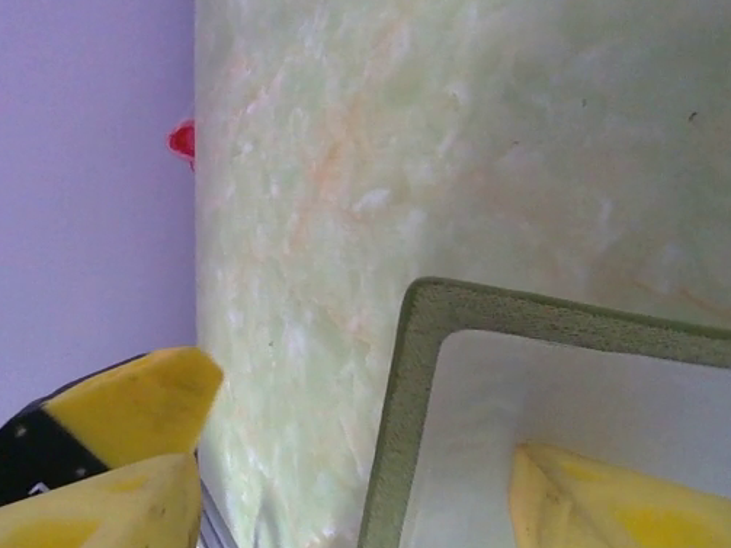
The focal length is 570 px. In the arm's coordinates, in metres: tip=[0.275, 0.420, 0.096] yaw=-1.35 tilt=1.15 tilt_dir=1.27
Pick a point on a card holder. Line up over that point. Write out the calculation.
Card holder: pixel (573, 371)
Where the gripper would land: (661, 412)
Offset right in the picture ~ 0.016 m (measured in the arm's xy plane; from this camera angle, the point appears left of the landing spot)
Offset up in the picture ~ 0.017 m
Picture right, in the arm's axes = (cos(yaw), sin(yaw)) = (cos(-1.35), sin(-1.35)) = (0.219, -0.976)
Picture up, in the arm's axes = (-sin(yaw), cos(yaw)) = (0.976, 0.219)
Move = offset right * picture right + offset up * picture up = 0.016 * (0.219, -0.976) + 0.017 * (0.976, 0.219) = (0.020, -0.012) m
Target = tip + move = (0.275, 0.420) + (0.020, -0.012) = (0.295, 0.408) m
Length of the move = sqrt(0.020**2 + (-0.012)**2) = 0.023 m
Lined up to begin with (within 0.02 m)? 0.023 >= 0.02, so no
